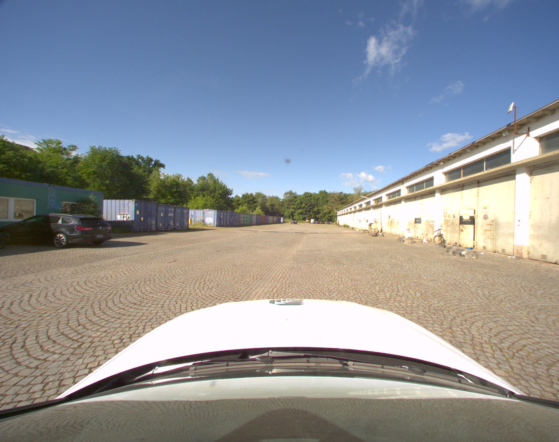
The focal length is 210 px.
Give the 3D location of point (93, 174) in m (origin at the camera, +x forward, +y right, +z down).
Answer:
(35.86, -32.49, -7.71)

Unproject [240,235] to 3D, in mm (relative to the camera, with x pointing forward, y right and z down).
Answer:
(20459, -4227, 1477)

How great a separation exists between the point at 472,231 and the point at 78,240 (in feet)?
62.9

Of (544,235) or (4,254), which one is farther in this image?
(544,235)

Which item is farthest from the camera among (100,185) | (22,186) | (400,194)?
(100,185)

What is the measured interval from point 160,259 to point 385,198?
2571cm

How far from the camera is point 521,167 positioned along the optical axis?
8.69 m

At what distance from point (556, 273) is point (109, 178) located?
2014 inches

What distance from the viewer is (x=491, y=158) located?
10.4m

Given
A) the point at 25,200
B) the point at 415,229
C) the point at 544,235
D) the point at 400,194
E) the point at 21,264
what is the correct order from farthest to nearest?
the point at 400,194
the point at 415,229
the point at 25,200
the point at 544,235
the point at 21,264

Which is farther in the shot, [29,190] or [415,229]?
[415,229]

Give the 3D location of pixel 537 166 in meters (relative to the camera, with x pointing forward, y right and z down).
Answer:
(8.17, 9.94, -2.06)

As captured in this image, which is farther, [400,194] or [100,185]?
[100,185]

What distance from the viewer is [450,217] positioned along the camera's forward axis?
13.4 m

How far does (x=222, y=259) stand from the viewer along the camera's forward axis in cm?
754

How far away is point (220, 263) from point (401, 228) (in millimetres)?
19915

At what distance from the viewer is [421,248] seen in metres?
11.9

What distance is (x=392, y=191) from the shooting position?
23575 millimetres

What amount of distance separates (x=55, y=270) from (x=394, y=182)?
81.1ft

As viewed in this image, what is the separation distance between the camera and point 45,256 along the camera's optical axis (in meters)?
7.16

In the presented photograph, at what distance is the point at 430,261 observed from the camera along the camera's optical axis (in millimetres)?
7761

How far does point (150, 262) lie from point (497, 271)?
10.8 m

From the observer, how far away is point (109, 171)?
114ft
